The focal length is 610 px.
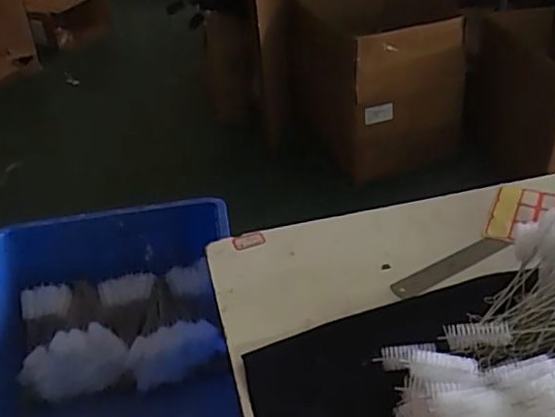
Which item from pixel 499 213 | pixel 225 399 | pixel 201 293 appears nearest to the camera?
pixel 499 213

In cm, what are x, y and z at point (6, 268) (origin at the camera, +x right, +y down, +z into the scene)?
(-48.1, 10.6, 110.0)

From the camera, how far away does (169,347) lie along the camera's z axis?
3.408 feet

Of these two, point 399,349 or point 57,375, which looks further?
point 57,375

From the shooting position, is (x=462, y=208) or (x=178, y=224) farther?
(x=178, y=224)

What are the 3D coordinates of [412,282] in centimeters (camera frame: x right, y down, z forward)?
(14.4, 7.9, 64.1)

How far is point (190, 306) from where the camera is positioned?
43.79 inches

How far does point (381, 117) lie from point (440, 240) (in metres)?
1.268

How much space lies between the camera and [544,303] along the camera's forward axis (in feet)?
1.701

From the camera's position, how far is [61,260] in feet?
3.760

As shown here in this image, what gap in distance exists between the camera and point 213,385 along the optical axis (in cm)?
103.5

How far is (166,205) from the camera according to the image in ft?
3.790

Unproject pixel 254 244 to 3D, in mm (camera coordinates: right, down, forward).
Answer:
(-26, 43, 712)

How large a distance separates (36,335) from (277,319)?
686 millimetres

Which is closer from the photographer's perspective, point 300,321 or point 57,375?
point 300,321

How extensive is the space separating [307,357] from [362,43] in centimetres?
137.3

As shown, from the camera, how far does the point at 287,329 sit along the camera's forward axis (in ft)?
1.950

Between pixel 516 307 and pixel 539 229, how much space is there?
11.2cm

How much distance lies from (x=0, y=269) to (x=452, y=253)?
794 millimetres

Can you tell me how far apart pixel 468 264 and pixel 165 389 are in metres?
0.618

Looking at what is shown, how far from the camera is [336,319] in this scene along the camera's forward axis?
597 millimetres

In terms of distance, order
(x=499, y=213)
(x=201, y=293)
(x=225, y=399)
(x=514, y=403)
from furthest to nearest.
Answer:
1. (x=201, y=293)
2. (x=225, y=399)
3. (x=499, y=213)
4. (x=514, y=403)

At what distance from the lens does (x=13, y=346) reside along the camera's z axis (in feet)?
3.585
